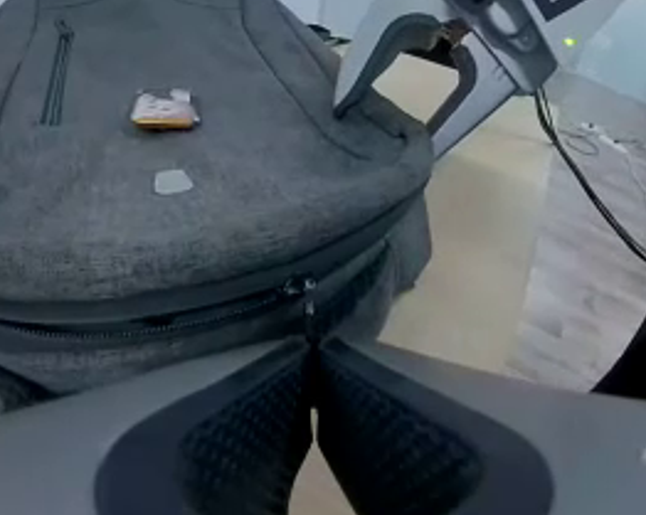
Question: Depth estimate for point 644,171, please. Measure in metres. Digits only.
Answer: 2.000

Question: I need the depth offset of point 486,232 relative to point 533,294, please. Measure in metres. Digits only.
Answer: -1.055

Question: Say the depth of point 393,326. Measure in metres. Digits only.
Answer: 0.182

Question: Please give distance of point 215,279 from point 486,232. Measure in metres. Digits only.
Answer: 0.179

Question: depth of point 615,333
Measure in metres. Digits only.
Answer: 1.198

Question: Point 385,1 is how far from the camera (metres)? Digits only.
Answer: 0.208

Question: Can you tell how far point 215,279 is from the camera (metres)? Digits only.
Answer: 0.136

